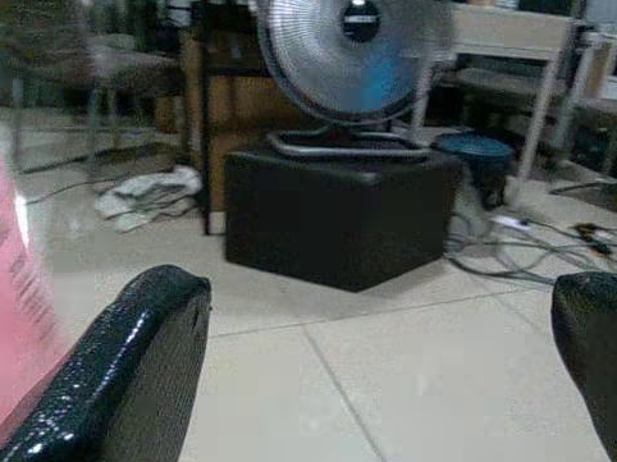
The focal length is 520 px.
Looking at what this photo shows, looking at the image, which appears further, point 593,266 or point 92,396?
point 593,266

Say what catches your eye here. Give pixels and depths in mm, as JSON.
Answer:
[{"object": "fan", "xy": [348, 30], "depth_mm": 1181}]

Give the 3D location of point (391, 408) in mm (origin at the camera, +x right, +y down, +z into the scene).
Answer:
(148, 320, 922)

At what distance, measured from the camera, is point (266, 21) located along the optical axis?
1184 millimetres

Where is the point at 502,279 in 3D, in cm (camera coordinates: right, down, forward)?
(51.4, 13.0, 135.3)

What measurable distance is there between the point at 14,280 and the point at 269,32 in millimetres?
983

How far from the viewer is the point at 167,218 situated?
1571 mm

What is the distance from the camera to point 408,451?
2.775 feet

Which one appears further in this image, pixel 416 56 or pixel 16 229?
pixel 416 56

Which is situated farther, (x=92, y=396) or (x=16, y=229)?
(x=16, y=229)

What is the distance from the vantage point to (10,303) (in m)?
0.323

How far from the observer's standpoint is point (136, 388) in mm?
67

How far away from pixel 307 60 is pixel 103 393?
1209 millimetres

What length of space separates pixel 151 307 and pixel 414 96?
4.025 ft

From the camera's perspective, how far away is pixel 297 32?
1191 millimetres

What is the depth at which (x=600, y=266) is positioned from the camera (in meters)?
1.434

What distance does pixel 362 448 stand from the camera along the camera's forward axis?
84.8cm

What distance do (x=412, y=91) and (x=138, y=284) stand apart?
3.981 feet
